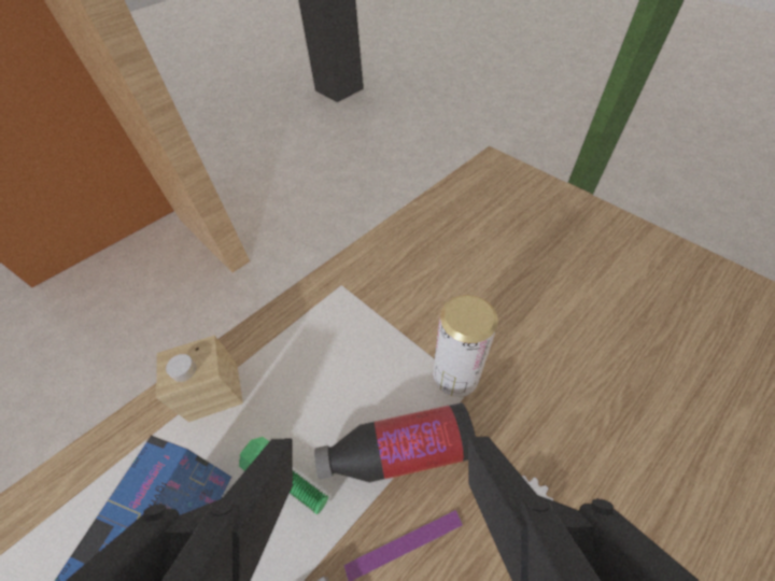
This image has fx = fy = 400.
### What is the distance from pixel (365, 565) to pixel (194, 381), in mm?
241

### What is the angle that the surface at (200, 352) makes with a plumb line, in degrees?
88

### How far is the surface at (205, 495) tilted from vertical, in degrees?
0

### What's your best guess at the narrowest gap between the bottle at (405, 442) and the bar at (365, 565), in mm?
41

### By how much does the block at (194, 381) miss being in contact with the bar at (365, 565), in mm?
202

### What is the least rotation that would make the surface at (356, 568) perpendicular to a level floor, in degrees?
90

